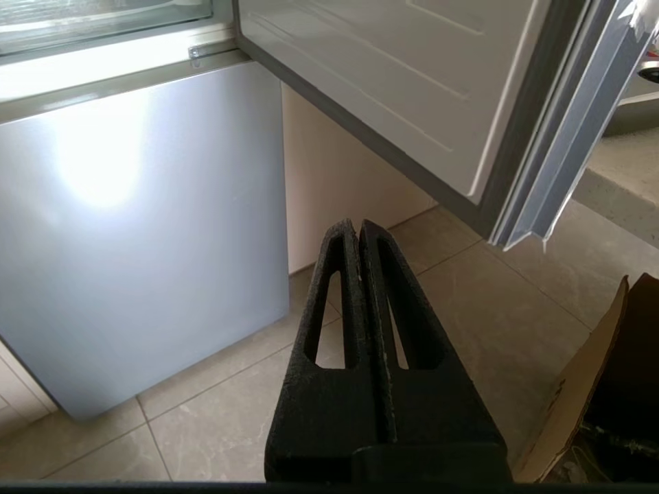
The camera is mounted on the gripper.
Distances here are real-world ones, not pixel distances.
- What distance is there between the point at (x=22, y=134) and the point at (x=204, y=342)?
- Approximately 66.9 cm.
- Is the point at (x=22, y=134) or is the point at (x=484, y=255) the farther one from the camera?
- The point at (x=484, y=255).
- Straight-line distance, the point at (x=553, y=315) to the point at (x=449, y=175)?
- Approximately 108.5 cm.
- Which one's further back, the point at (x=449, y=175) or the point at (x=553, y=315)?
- The point at (x=553, y=315).
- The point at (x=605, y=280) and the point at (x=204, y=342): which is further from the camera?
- The point at (x=605, y=280).
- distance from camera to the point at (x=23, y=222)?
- Approximately 69.1 cm.
